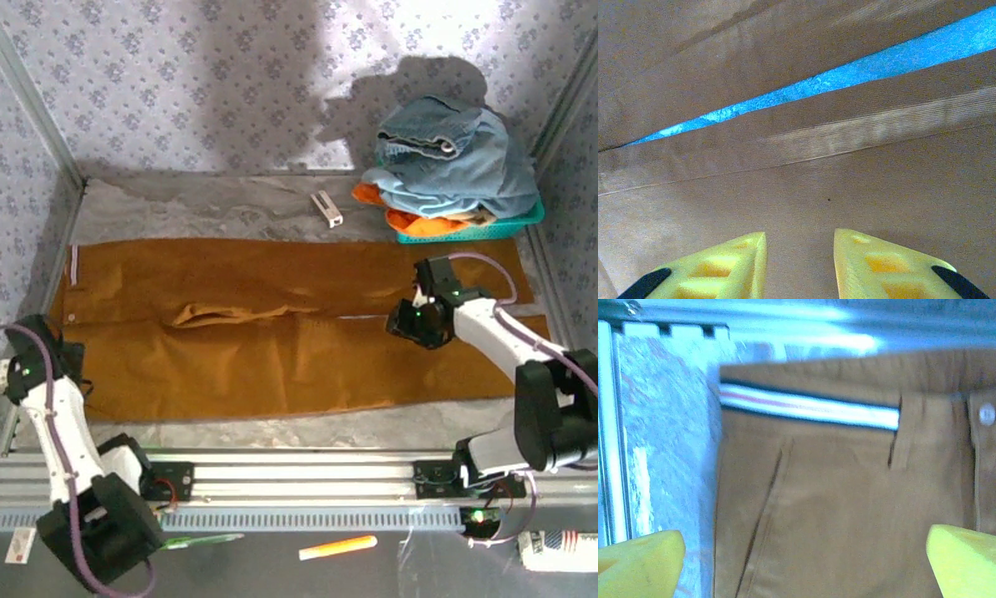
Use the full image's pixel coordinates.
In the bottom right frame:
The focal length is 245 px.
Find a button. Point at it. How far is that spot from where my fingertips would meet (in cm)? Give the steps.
Where the fingertips would meet: at (803, 540), depth: about 9.3 cm
Button: at (987, 413), depth: about 22.9 cm
Ahead = object depth - fingertip depth = 22.9 - 9.3 = 13.6 cm
Right of the fingertips: about 17.6 cm
Down from the fingertips: about -6.8 cm
Straight-line distance = sqrt(ahead^2 + right^2 + down^2) = sqrt(13.6^2 + 17.6^2 + (-6.8)^2) = 23.3 cm
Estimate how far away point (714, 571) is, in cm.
16.8
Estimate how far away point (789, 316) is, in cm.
18.3
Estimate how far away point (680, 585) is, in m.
0.163
